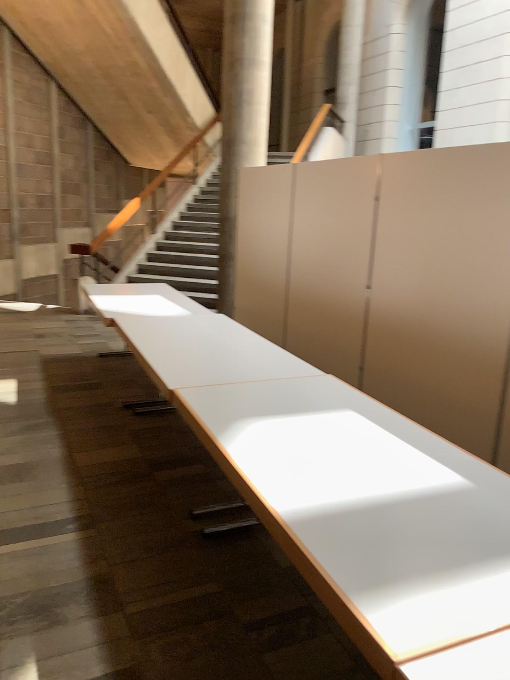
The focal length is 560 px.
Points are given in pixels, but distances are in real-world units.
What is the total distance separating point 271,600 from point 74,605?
78cm

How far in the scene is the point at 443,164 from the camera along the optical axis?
326cm

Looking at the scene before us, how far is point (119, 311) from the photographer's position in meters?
4.23

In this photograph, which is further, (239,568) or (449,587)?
(239,568)

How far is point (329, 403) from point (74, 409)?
245 centimetres

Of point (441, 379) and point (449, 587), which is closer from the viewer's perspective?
point (449, 587)

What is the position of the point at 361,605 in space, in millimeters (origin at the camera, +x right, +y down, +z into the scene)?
(235, 598, 1237)

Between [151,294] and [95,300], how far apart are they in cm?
53

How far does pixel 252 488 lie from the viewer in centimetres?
174

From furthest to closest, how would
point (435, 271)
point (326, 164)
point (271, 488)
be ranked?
point (326, 164)
point (435, 271)
point (271, 488)

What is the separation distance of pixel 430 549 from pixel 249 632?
1.02m

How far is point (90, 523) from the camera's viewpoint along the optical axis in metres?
2.79

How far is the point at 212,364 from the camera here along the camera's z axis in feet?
9.88

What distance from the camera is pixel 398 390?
12.3 feet

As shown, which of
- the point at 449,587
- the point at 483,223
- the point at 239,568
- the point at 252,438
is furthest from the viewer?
the point at 483,223

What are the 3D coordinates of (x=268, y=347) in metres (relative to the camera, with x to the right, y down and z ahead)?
(0.09, 0.09, 3.46)

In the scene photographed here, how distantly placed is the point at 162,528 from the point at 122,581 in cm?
41

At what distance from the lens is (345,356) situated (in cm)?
432

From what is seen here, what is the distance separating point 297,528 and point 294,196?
3.77m

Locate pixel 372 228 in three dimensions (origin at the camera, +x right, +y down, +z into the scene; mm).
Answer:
(816, -720, 3910)

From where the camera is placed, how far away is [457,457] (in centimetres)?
198

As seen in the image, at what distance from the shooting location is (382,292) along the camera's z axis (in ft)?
12.6

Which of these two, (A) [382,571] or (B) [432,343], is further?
(B) [432,343]
